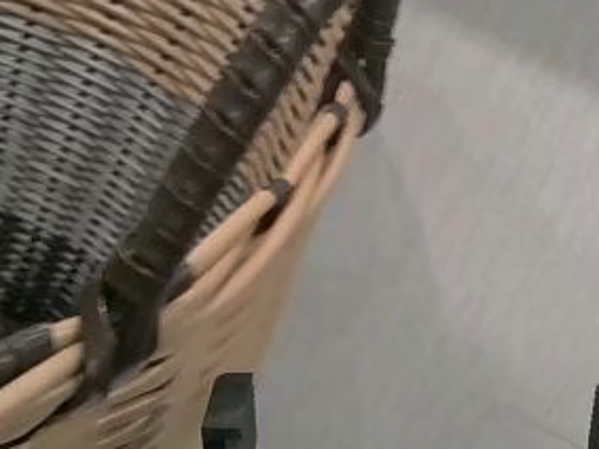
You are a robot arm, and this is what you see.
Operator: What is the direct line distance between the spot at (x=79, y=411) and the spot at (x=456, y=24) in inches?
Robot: Estimated: 16 inches.
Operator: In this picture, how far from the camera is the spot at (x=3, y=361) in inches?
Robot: The depth is 5 inches.
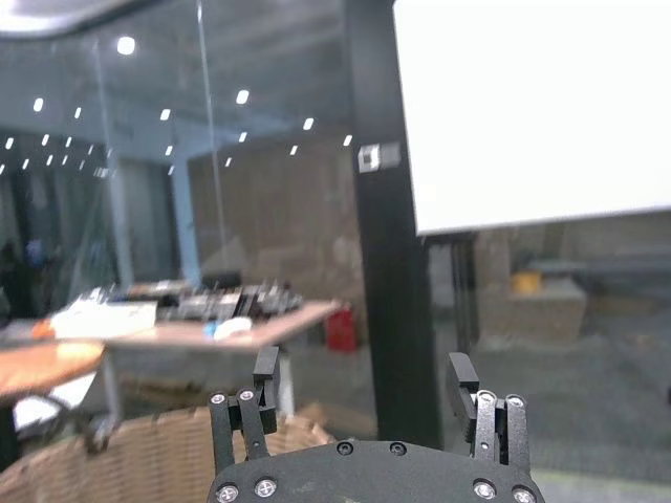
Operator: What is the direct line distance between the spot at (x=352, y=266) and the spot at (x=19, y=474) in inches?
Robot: Estimated: 71 inches.
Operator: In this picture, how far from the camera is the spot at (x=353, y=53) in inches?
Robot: The depth is 71 inches.
